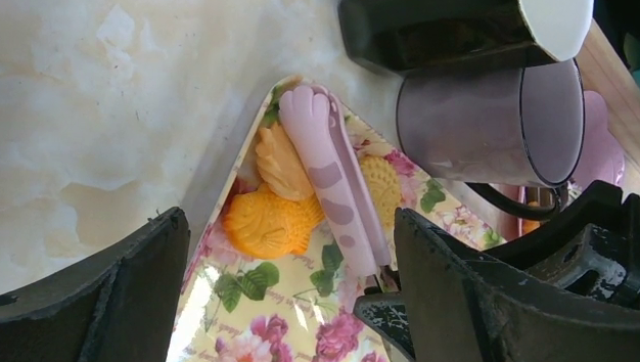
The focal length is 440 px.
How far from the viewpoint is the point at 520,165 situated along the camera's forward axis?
0.247m

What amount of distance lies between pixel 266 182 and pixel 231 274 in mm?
48

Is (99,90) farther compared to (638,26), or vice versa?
(638,26)

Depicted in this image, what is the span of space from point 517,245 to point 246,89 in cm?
14.6

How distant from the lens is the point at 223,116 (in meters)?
0.215

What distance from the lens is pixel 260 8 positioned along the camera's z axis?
227 millimetres

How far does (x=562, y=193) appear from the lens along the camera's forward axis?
0.291 m

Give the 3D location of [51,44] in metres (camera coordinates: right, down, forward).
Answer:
(-0.106, -0.054, 0.164)

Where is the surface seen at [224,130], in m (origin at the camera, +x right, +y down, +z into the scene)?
(-0.048, -0.025, 0.216)

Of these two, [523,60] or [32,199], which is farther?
[523,60]

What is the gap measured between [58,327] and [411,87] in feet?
0.860

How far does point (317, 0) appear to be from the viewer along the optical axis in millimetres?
253

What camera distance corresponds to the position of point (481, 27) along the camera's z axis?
19.7 cm

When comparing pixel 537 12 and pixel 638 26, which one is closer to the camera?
pixel 537 12

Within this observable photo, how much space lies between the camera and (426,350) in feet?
0.384

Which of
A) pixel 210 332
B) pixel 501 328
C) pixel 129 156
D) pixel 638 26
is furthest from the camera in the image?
pixel 638 26

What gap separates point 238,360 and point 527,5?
0.680ft

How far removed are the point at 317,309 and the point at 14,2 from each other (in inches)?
8.06

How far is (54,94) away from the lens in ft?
0.542

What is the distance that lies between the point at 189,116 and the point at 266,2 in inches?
3.03

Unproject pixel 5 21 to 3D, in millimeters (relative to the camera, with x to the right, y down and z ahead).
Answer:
(-117, -59, 153)

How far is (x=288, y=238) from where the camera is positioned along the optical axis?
0.214 meters

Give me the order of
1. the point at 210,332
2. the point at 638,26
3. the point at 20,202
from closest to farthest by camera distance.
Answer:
the point at 20,202
the point at 210,332
the point at 638,26
